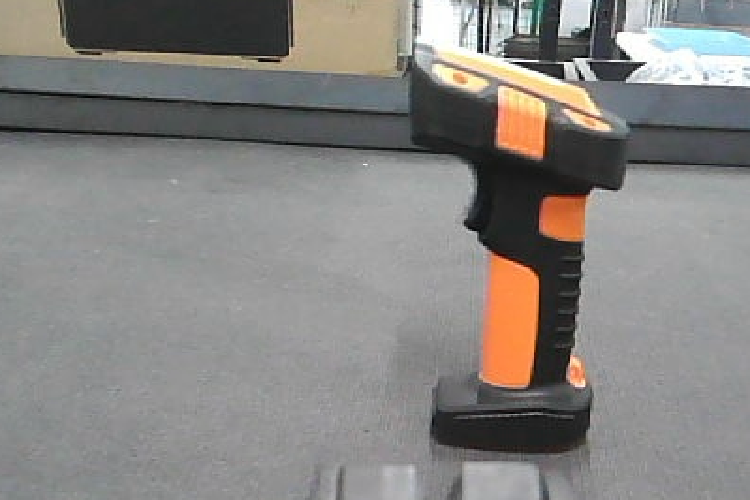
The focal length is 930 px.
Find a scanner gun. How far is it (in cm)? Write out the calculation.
Pixel: (517, 262)
Endpoints: (517, 64), (517, 450)
Size in the image = 450 - 64 = 386 px
True size ≈ 18.0 cm
Depth = focal length · true size / size in the image = 930 · 18.0 / 386 = 43.4 cm
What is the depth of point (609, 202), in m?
0.86
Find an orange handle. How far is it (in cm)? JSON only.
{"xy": [512, 312], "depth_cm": 42.9}
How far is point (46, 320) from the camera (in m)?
0.57
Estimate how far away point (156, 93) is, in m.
1.02
